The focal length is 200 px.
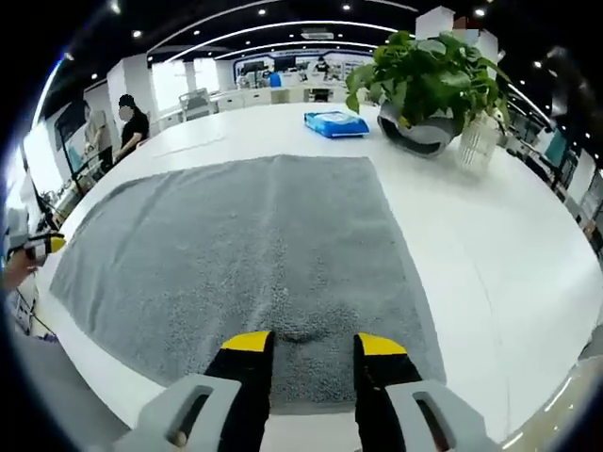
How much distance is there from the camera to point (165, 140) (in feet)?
1.97

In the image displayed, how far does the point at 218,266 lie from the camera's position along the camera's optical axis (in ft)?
0.55

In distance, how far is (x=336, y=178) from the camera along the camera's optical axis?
0.866 feet

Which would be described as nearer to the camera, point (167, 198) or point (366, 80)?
point (167, 198)

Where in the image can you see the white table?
(490,254)

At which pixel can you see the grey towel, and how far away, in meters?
[245, 245], 0.184 meters

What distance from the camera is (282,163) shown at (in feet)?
0.99

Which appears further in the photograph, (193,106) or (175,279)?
(193,106)

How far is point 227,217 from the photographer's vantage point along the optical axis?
0.21 metres

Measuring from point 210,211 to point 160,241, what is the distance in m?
0.08

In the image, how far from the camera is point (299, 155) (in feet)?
1.05

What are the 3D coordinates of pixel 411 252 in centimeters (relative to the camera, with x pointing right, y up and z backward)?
(9.6, -1.1, -17.3)

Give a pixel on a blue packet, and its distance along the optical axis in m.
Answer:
(337, 123), 0.382 m

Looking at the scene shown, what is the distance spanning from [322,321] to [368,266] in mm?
63

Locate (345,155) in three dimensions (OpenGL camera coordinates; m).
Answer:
(0.060, 0.149, -0.321)

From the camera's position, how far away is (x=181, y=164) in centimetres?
35.3

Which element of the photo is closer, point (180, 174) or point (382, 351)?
point (382, 351)

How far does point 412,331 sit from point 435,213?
6.32 inches

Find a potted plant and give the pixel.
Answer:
(424,80)

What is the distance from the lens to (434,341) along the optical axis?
0.374ft
